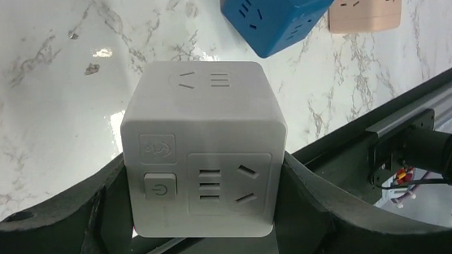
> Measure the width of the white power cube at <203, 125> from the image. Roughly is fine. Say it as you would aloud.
Six centimetres.
